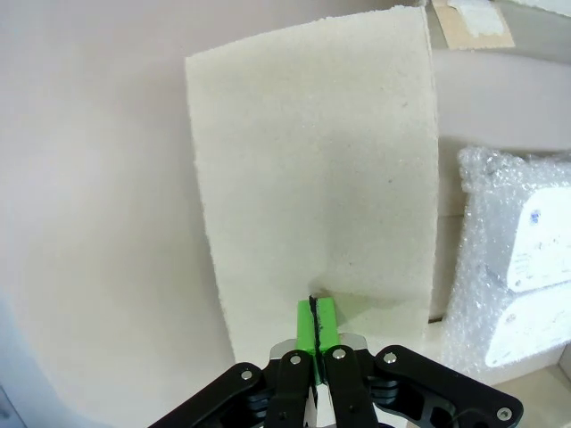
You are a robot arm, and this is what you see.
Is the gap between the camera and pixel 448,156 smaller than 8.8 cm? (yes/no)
No.

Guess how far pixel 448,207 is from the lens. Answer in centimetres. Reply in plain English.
About 22.3 cm.

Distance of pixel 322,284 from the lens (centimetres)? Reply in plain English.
The depth is 15.2 cm.

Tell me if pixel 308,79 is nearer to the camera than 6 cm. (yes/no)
No.

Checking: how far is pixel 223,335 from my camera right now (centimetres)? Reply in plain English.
Maybe 27.9 cm.

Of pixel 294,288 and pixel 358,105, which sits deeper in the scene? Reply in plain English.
It's pixel 294,288.

